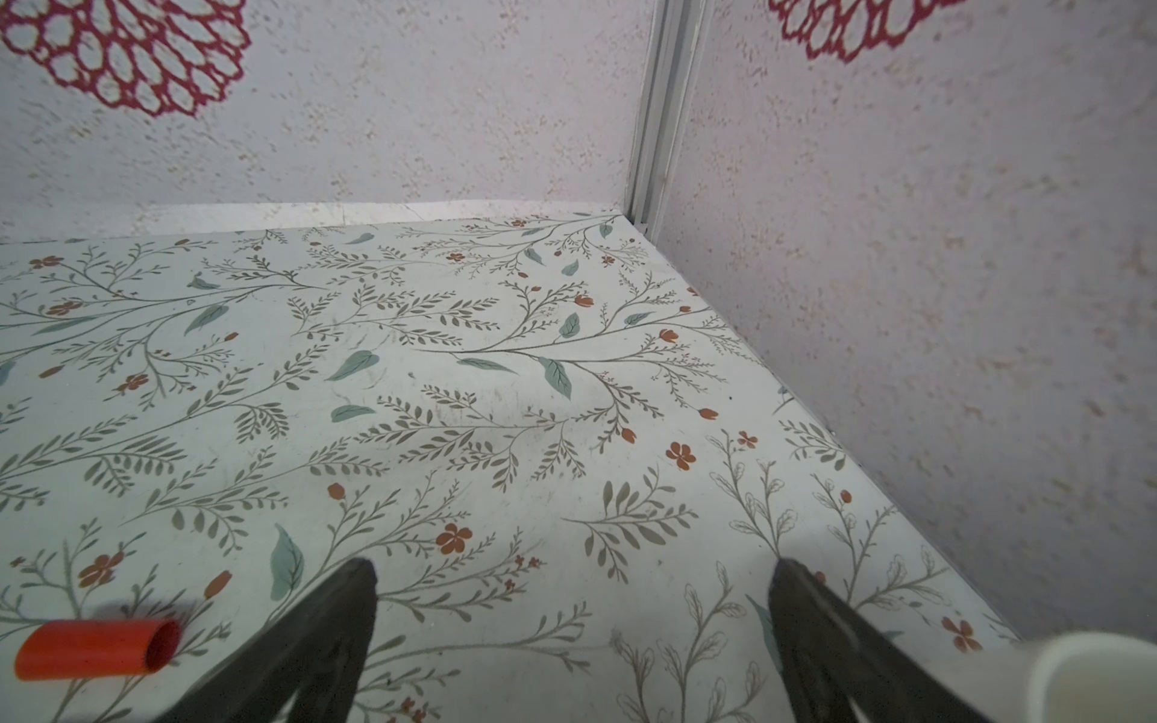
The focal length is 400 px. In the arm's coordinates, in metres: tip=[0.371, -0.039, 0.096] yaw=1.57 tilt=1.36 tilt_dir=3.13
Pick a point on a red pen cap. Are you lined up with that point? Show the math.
Red pen cap: pixel (130, 643)
Where the gripper would land, going straight down: (558, 695)
Error right in the picture: about -0.144 m
Error up in the picture: about 0.008 m
Picture right, in the arm's axes = (cos(yaw), sin(yaw)) = (cos(1.57), sin(1.57)) = (0.001, 1.000)
Picture up, in the arm's axes = (-sin(yaw), cos(yaw)) = (-1.000, 0.001)
Move = error right * picture right + error up * picture up = -0.144 * (0.001, 1.000) + 0.008 * (-1.000, 0.001) = (-0.008, -0.144) m
Goal = tip + move = (0.371, -0.039) + (-0.008, -0.144) = (0.363, -0.183) m
Length of the move = sqrt((-0.008)^2 + (-0.144)^2) = 0.144 m
Lined up (within 0.02 m)? 0.144 >= 0.02, so no
